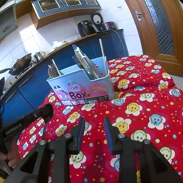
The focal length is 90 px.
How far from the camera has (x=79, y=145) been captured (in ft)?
0.230

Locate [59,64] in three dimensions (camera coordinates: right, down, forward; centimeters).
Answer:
(-29.4, -24.5, 71.8)

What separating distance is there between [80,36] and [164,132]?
155.7cm

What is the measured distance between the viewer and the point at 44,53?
3.090ft

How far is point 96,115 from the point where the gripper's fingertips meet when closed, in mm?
80

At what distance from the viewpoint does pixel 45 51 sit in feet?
3.288

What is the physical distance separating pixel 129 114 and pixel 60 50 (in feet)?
2.500

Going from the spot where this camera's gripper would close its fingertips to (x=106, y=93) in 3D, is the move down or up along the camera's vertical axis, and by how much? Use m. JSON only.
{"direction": "up", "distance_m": 0.041}

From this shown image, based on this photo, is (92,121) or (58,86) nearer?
(92,121)

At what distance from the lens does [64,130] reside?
20.5 centimetres

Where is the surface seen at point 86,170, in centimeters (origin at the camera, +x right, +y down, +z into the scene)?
(-1.0, 13.8, 10.4)

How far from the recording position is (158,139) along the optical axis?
0.095 meters

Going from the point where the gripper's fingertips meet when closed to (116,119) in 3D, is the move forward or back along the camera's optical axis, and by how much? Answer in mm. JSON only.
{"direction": "forward", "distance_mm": 46}

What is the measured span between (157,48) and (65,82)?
139.3cm

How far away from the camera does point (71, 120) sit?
226 millimetres

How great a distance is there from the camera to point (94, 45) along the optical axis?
35.61 inches

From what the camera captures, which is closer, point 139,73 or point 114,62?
point 139,73

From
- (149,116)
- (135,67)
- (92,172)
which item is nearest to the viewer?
(92,172)

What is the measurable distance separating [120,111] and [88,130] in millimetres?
84

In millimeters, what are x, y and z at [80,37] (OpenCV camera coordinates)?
(-190, -914, 1240)

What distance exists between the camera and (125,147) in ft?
0.187

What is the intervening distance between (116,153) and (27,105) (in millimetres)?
797

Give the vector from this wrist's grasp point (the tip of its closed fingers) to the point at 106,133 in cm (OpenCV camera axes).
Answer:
(1.3, 0.4, -3.3)

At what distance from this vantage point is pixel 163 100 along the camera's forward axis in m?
0.148

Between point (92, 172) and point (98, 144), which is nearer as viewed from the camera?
point (92, 172)

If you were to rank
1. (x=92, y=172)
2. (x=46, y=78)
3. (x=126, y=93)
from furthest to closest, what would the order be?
(x=46, y=78), (x=126, y=93), (x=92, y=172)

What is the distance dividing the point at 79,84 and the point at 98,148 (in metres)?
0.157
